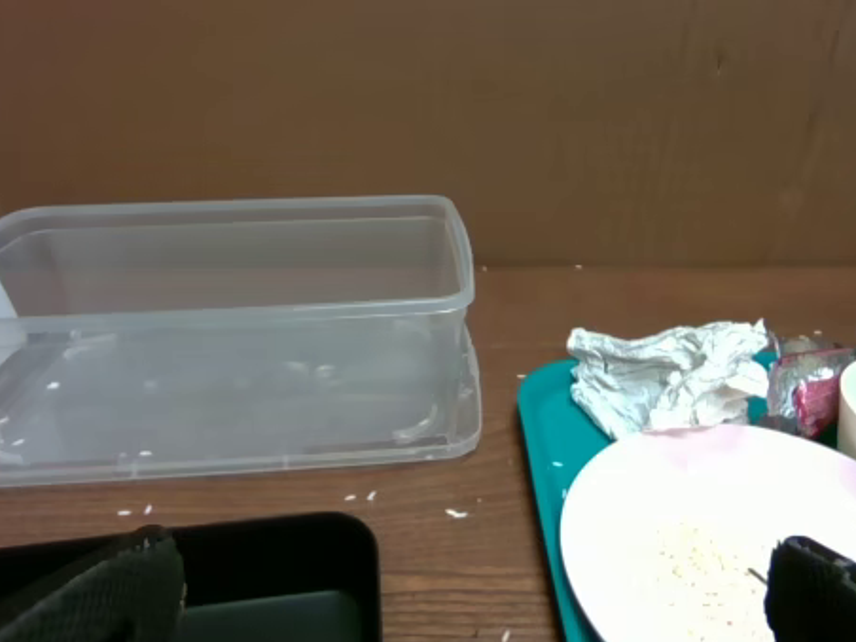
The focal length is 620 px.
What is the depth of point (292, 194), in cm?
57.7
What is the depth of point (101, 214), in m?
0.447
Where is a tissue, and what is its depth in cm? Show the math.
Pixel: (675, 379)
Edge pixels: (574, 384), (765, 376)
Span in pixels = √((765 − 574)² + (384 − 376)²) = 191 px
Physical span ≈ 11.5 cm
Depth = focal length × physical span ÷ span in pixels = 620 × 11.5 ÷ 191 = 37.3 cm
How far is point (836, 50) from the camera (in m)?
0.528
